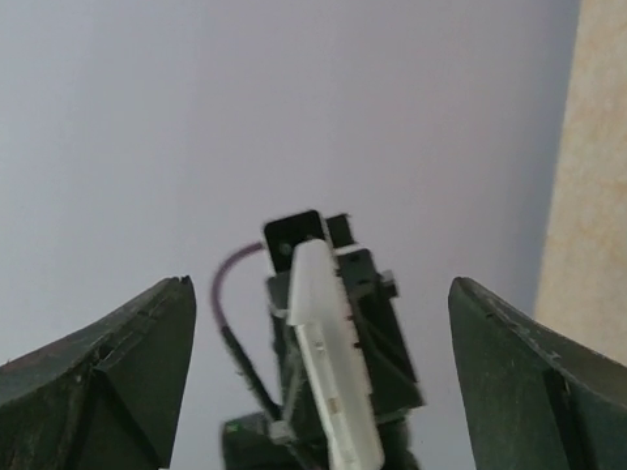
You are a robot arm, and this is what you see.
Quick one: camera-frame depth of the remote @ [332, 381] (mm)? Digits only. 160
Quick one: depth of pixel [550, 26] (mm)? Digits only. 733
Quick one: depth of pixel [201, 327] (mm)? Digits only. 718
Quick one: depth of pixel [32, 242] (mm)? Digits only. 691
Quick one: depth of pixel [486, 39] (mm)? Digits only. 726
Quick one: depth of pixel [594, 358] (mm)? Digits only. 91
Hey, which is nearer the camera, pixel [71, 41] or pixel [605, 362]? pixel [605, 362]
